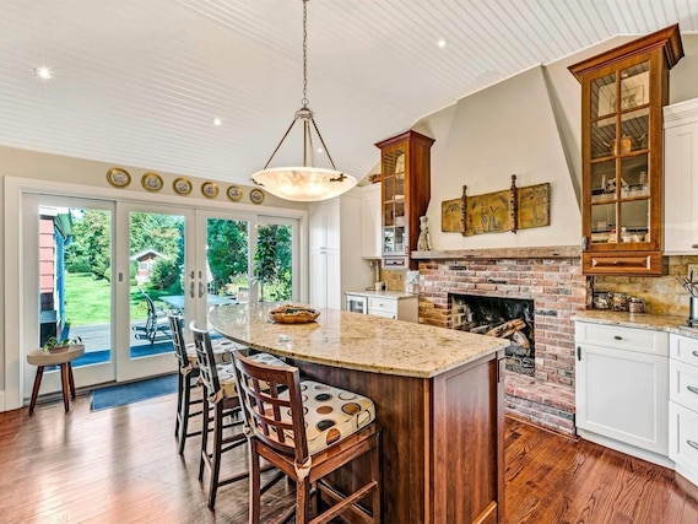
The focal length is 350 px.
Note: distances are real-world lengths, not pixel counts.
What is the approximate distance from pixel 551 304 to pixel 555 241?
1.82 feet

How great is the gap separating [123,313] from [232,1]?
3336 millimetres

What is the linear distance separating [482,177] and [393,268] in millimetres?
1536

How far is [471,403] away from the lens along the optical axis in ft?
5.31

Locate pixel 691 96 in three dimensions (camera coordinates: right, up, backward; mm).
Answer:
(2489, 1204, -2484)

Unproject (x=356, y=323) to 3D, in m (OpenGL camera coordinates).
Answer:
(0.05, -0.41, -2.37)

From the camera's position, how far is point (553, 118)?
3022 mm

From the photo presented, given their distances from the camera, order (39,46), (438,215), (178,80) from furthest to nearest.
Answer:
(438,215) > (178,80) > (39,46)

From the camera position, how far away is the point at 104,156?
380cm

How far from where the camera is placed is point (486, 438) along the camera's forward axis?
1715mm

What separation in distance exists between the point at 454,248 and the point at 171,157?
10.9 ft

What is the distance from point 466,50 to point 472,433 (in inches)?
118

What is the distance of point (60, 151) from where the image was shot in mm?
3598

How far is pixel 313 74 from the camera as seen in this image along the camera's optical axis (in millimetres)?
3284

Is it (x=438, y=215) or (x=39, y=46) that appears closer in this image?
(x=39, y=46)

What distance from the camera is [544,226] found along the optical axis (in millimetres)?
3067

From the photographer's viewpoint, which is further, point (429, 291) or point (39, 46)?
point (429, 291)

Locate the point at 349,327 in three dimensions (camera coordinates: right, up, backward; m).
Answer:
(0.00, -0.41, -2.25)

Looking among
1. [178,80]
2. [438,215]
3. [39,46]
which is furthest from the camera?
[438,215]

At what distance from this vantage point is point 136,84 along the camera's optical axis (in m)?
3.09

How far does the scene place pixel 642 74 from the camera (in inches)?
96.9

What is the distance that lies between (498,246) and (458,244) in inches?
18.0

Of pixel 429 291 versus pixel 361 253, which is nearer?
pixel 429 291
